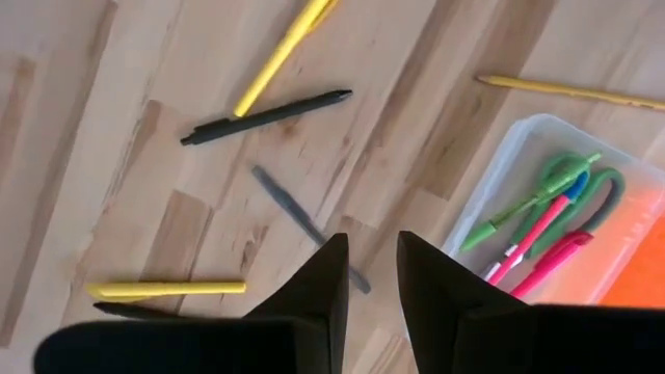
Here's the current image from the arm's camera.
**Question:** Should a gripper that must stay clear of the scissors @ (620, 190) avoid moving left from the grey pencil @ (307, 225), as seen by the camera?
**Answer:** no

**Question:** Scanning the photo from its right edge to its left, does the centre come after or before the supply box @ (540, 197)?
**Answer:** after

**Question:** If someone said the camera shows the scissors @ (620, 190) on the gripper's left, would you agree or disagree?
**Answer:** disagree

